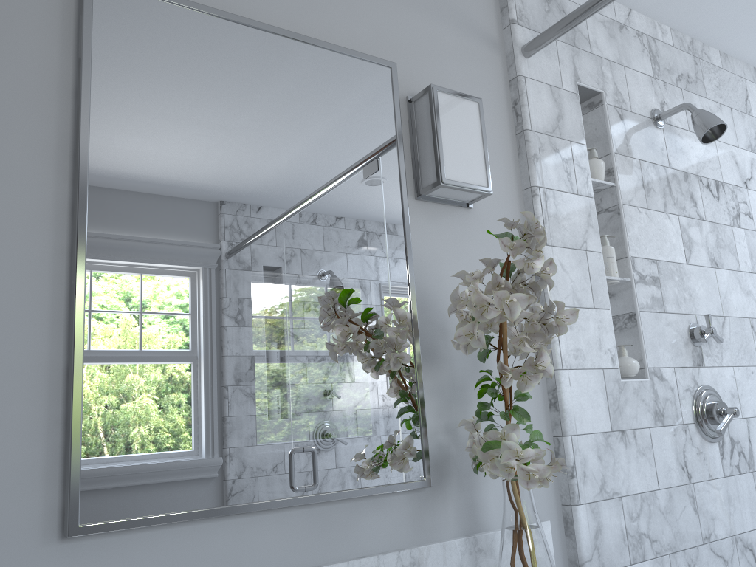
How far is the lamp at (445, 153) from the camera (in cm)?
158.5
